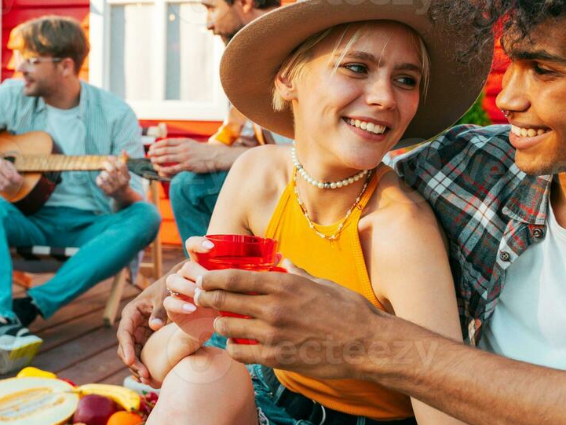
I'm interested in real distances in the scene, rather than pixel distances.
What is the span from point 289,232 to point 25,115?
3095 millimetres

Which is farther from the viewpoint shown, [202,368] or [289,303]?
[202,368]

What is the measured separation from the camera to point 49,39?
438 cm

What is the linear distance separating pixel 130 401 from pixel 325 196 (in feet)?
4.10

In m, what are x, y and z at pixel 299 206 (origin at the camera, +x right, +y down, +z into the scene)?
(0.03, -0.01, 1.82)

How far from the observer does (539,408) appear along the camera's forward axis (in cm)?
110

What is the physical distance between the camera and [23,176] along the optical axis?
4310 mm

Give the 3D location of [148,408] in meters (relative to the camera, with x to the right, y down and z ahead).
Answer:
(-0.41, 0.60, 2.62)

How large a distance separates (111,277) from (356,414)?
11.0ft

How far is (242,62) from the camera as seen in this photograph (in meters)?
1.94

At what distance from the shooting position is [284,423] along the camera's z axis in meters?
1.74

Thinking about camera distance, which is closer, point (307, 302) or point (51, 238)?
point (307, 302)

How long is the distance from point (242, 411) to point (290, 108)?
786mm

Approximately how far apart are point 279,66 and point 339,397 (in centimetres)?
77

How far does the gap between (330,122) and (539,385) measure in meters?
0.79

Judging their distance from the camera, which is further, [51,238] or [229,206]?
[51,238]

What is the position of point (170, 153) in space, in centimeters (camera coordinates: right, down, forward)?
(-48, -25, 365)

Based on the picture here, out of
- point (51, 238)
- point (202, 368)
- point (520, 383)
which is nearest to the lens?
point (520, 383)

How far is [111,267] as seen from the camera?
13.5 ft

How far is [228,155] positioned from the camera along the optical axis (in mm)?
3671

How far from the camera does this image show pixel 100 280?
4144 millimetres

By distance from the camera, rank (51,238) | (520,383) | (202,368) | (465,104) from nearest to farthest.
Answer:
(520,383)
(202,368)
(465,104)
(51,238)

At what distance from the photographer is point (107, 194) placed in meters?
4.28
